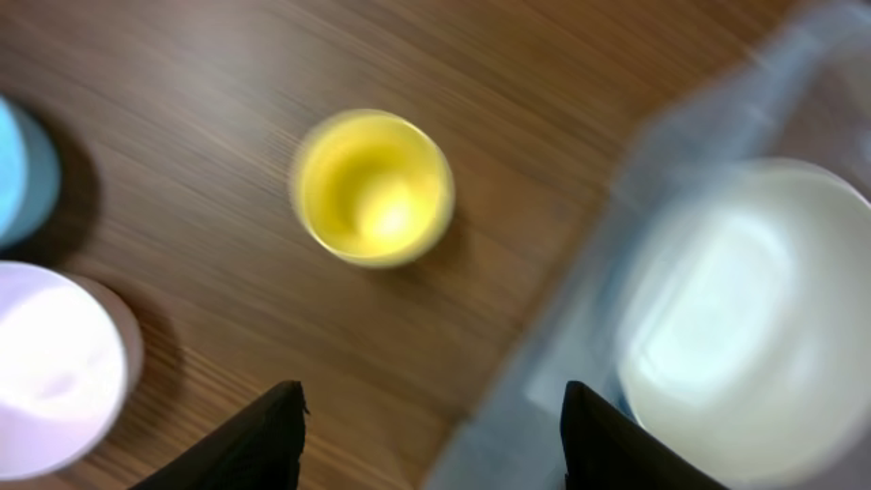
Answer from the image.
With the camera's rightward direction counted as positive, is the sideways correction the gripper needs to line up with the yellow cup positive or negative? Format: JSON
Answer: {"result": "negative"}
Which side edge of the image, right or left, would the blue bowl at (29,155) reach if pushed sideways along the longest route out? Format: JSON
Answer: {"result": "right"}
